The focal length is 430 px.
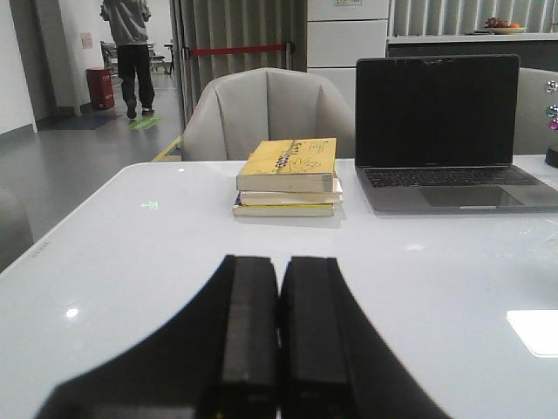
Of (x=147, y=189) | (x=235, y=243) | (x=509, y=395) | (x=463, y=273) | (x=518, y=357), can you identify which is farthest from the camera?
(x=147, y=189)

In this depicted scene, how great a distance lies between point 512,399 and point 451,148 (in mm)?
578

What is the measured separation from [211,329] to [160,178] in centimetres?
78.2

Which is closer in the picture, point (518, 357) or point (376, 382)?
point (376, 382)

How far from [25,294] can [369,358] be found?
0.497 m

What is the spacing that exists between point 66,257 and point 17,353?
18.2 cm

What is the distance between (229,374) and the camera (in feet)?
0.239

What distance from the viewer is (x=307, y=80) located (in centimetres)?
118.9

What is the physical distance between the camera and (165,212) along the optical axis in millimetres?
675

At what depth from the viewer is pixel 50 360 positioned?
14.74 inches

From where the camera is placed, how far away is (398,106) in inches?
31.94

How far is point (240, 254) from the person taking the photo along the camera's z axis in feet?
1.778

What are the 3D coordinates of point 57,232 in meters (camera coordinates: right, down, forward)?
(-0.318, 0.060, 0.617)

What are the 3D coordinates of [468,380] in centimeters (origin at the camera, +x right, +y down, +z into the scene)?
(14.9, 15.0, 34.1)

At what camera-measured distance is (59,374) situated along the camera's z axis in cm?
35.9

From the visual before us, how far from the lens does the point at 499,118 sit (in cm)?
81.1

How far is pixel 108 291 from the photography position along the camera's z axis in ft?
1.546

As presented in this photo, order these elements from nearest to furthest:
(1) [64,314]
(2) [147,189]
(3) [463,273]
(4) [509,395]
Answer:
(4) [509,395]
(1) [64,314]
(3) [463,273]
(2) [147,189]

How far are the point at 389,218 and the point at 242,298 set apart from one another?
560mm

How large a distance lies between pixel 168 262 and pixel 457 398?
345 millimetres

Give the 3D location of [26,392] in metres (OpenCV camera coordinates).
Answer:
(-0.201, 0.160, 0.341)

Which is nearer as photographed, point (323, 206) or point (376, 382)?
point (376, 382)

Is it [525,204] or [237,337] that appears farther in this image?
[525,204]
